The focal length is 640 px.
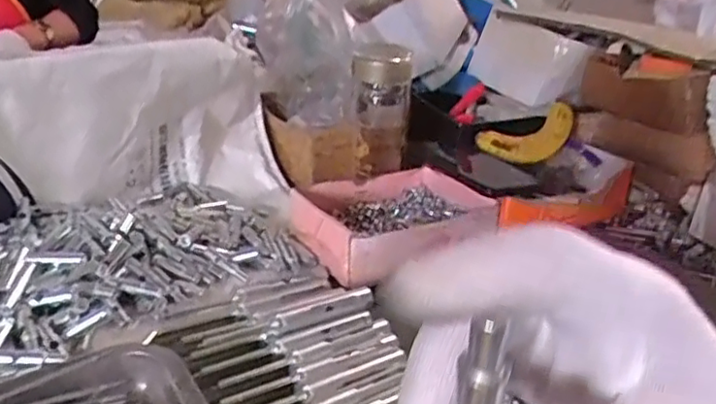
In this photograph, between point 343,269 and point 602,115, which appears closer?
point 343,269

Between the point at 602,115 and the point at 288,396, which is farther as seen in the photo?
the point at 602,115

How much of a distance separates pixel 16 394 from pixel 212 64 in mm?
411

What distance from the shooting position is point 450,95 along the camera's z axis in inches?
35.96

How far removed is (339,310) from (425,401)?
0.37 metres

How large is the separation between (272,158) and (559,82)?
0.38m

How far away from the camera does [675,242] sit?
2.240ft

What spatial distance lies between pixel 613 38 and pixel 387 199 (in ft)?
1.08

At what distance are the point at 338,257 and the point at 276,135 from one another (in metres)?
0.29

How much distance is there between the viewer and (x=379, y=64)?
685mm

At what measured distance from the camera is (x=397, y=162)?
2.594 feet

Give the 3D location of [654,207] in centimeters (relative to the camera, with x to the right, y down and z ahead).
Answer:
(33.4, 0.6, 71.9)

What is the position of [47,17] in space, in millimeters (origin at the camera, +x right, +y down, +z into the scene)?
(-668, -395, 1371)

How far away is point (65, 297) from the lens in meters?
0.51

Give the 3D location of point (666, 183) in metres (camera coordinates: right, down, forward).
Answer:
(0.353, -0.022, 0.732)

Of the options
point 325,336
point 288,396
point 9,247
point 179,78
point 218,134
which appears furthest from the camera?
point 218,134

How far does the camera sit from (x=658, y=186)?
0.74 metres

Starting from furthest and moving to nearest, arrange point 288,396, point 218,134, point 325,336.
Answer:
point 218,134 → point 325,336 → point 288,396

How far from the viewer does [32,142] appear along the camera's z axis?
0.62 m

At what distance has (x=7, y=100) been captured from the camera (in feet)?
1.89

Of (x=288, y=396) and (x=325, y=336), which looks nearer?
(x=288, y=396)

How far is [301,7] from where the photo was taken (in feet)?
2.67

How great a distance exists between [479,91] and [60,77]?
0.52 m
